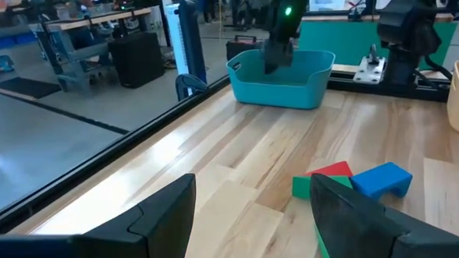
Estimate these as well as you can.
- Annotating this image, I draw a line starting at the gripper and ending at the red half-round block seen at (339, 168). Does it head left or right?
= right
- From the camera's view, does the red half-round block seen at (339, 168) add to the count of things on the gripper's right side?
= yes
